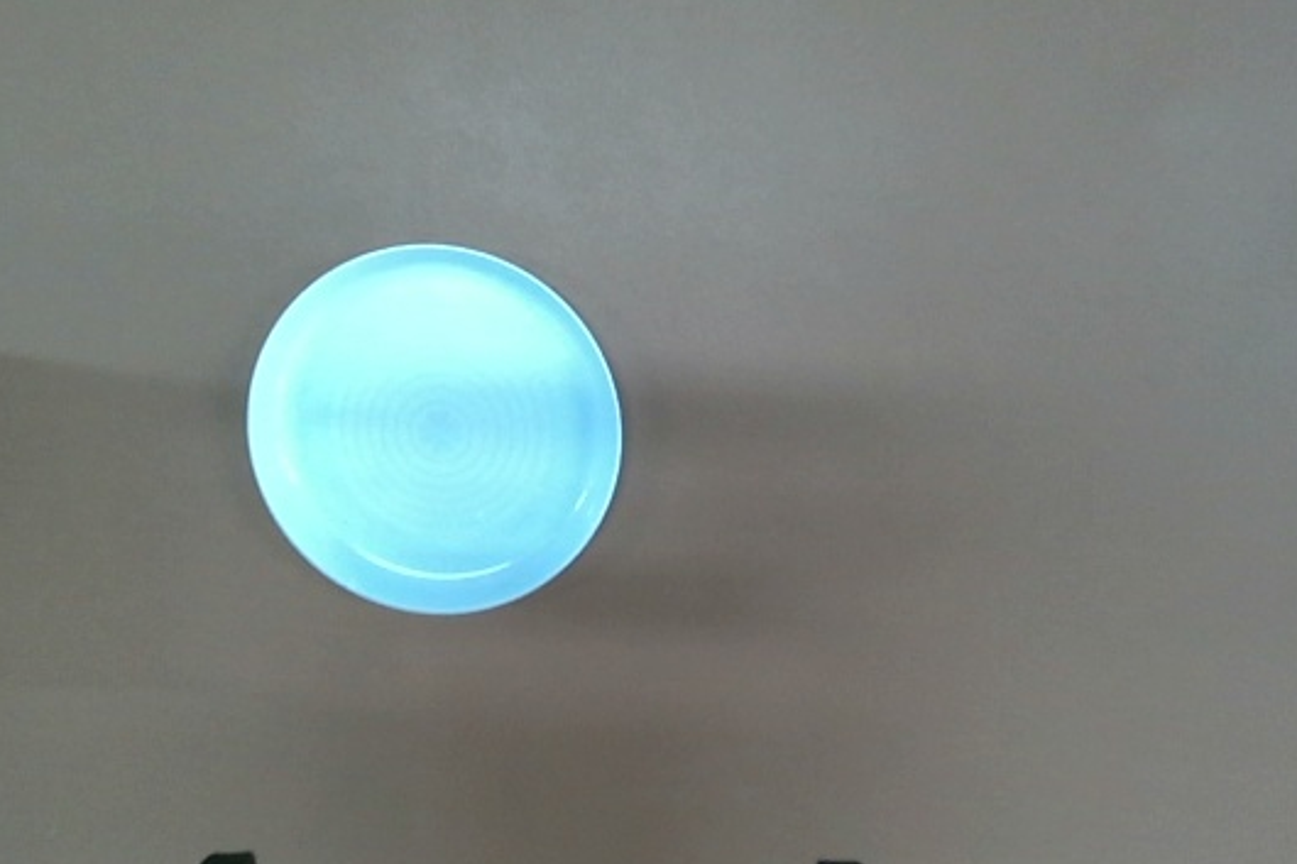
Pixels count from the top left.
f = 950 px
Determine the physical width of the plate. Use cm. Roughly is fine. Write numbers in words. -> Nineteen centimetres.
